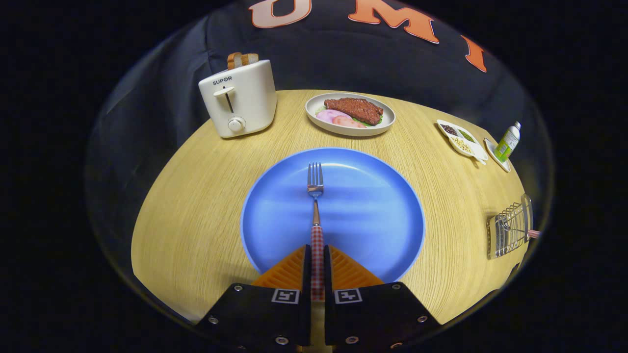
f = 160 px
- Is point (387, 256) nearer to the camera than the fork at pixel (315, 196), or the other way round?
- Point (387, 256).
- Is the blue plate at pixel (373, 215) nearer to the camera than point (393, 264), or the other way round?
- Point (393, 264).
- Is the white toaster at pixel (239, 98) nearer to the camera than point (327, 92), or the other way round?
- The white toaster at pixel (239, 98).
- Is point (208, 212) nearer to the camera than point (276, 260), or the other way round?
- Point (276, 260).
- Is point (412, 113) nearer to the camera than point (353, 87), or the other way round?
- Point (412, 113).
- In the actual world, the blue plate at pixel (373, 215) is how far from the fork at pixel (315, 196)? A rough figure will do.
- 77 millimeters.
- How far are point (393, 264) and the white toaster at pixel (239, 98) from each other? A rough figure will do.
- 364 millimeters.
